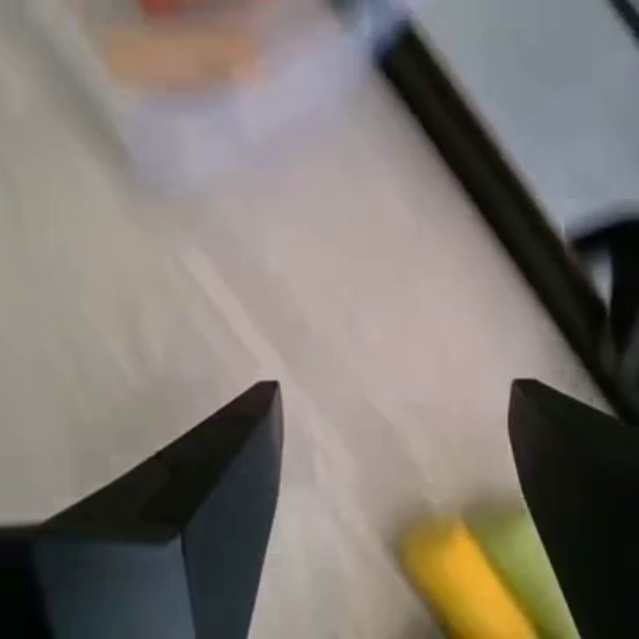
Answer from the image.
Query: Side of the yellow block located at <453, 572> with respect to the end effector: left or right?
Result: Right.
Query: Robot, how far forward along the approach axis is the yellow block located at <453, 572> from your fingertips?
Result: About 8.5 centimeters.
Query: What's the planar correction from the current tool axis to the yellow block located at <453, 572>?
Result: 3.6 centimeters to the right / 12.2 centimeters down.
